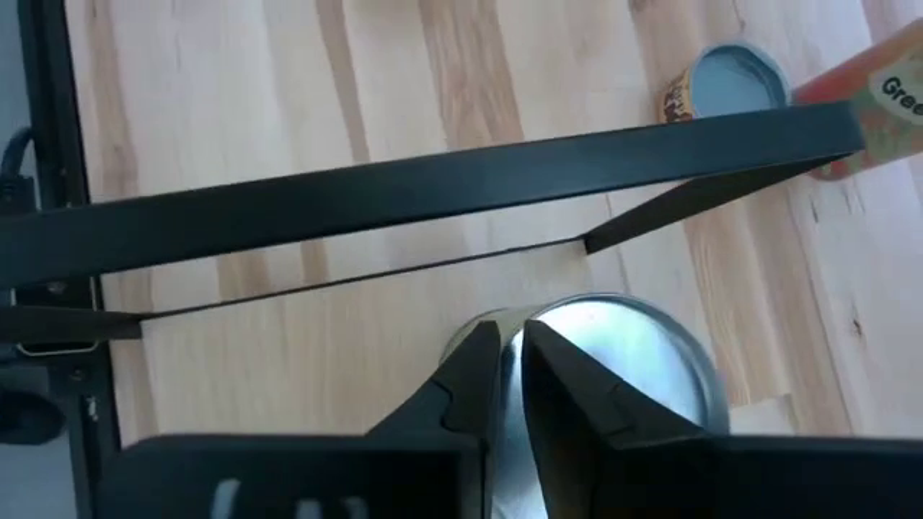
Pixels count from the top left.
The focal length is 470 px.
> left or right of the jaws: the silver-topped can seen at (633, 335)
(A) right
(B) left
A
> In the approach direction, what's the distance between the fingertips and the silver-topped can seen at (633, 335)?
0.5 inches.
